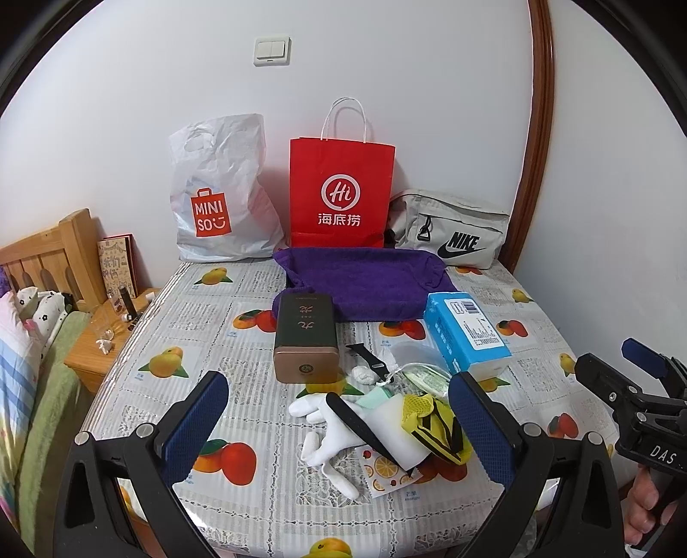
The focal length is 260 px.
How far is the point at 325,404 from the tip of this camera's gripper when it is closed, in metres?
0.19

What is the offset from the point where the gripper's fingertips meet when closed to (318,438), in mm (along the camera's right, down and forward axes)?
(-24, 127, 142)

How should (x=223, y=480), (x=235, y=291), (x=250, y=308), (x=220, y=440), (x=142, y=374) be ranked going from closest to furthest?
(x=223, y=480), (x=220, y=440), (x=142, y=374), (x=250, y=308), (x=235, y=291)

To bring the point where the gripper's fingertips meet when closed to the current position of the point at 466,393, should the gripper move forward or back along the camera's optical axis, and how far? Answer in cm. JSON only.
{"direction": "back", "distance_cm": 3.8}

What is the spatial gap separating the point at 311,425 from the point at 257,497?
0.11m

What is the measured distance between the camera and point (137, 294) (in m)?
0.71

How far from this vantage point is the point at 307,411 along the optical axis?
297 millimetres

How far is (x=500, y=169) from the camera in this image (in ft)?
2.12

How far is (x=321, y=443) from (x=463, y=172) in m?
0.76

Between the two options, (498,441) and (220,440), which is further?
(220,440)

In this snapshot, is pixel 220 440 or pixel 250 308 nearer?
pixel 220 440

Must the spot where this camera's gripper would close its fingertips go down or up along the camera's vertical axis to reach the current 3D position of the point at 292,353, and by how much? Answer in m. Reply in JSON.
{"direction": "down", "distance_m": 0.031}

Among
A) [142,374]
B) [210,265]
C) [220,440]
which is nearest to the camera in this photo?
[220,440]

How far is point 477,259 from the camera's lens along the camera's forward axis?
64.0 centimetres

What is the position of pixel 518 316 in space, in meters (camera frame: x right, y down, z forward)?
(0.406, 0.041, 0.498)

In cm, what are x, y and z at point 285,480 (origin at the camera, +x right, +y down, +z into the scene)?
(-5.7, 19.5, 23.0)

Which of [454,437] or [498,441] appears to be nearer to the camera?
[498,441]

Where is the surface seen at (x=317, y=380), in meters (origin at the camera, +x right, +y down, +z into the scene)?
(-0.029, 0.108, 0.338)

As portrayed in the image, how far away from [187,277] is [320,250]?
306mm

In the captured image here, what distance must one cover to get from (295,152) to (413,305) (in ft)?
1.30

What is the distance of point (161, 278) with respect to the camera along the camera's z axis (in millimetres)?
757

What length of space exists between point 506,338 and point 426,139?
1.779 feet

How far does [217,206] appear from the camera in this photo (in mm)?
463

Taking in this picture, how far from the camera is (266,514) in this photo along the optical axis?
0.19 m

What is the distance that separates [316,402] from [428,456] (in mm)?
154

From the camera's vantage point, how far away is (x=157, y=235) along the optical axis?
2.206ft

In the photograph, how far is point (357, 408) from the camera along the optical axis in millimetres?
304
